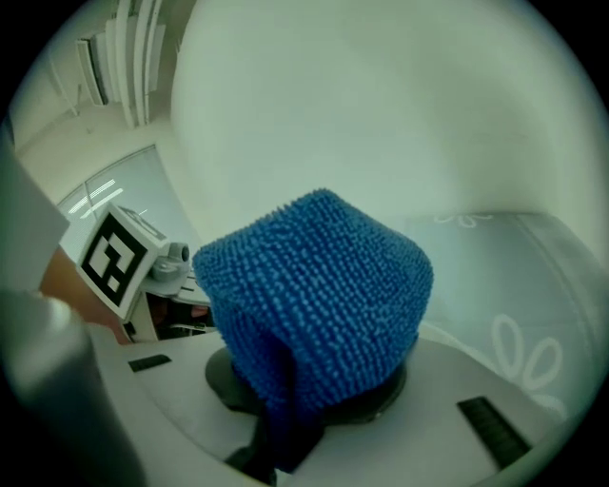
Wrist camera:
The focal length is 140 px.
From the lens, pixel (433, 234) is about 27 centimetres away.
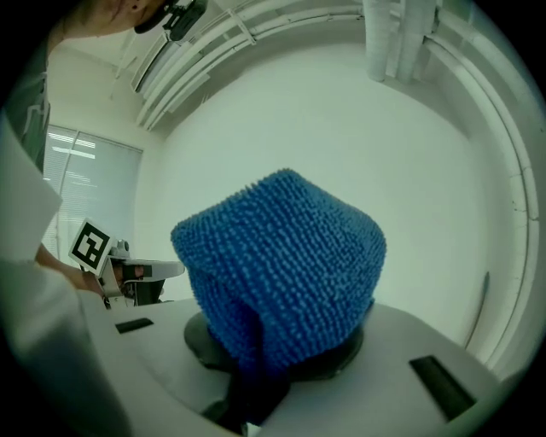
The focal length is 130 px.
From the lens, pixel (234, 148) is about 80 centimetres away.
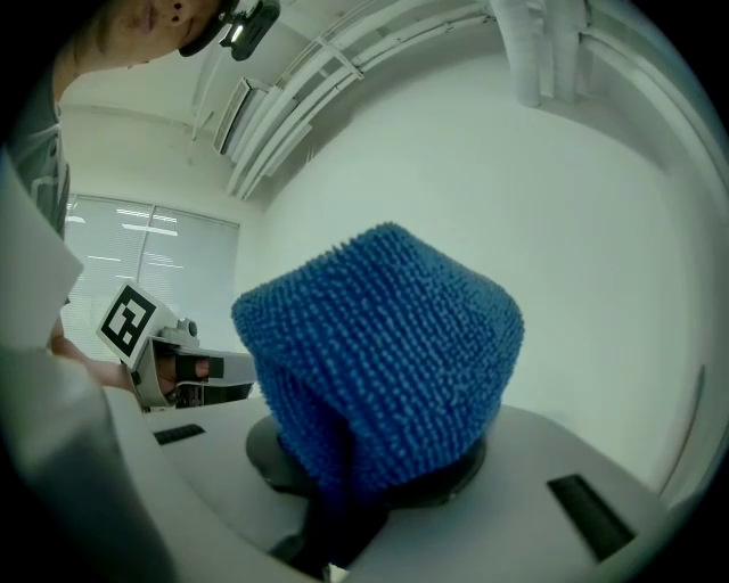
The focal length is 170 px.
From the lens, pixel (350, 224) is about 93 centimetres away.
